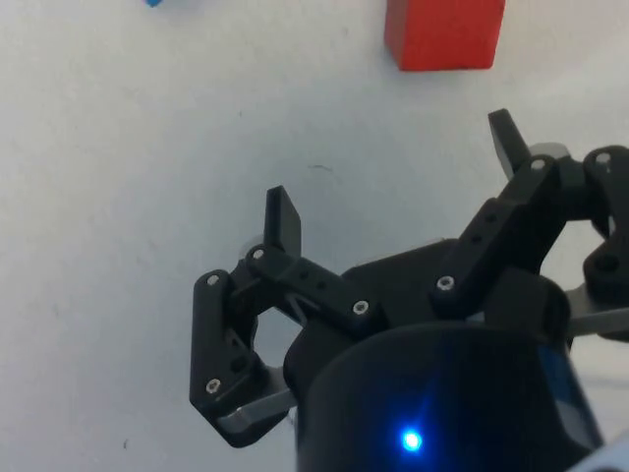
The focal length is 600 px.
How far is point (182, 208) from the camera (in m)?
0.409
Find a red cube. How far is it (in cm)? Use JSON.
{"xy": [430, 34], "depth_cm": 29.7}
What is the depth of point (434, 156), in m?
0.399
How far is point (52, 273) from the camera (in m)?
0.434
